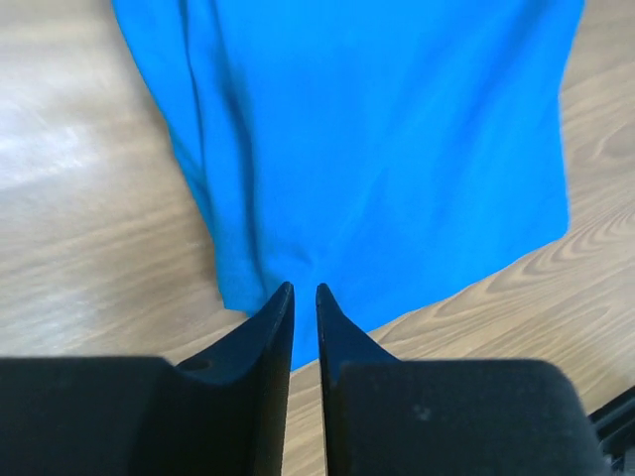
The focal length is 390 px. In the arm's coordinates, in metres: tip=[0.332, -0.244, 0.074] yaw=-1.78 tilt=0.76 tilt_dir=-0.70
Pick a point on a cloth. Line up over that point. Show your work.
Cloth: pixel (369, 146)
Spot straight below the gripper: (276, 268)
Error right in the image ≈ 0.047 m
Error up in the image ≈ 0.055 m
Image right, in the arm's axes = (cos(yaw), sin(yaw)) = (cos(-1.78), sin(-1.78)) = (-0.208, -0.978)
Image up, in the arm's axes = (-sin(yaw), cos(yaw)) = (0.978, -0.208)
Move = error right × image right + error up × image up = 0.047 × (-0.208, -0.978) + 0.055 × (0.978, -0.208) = (0.044, -0.057) m
Target = tip + move = (0.332, -0.244) + (0.044, -0.057) = (0.376, -0.301) m
Distance to move = √(0.044² + (-0.057)²) = 0.072 m
Lined up before the move (within 0.02 m)? 0.072 ≥ 0.02, so no
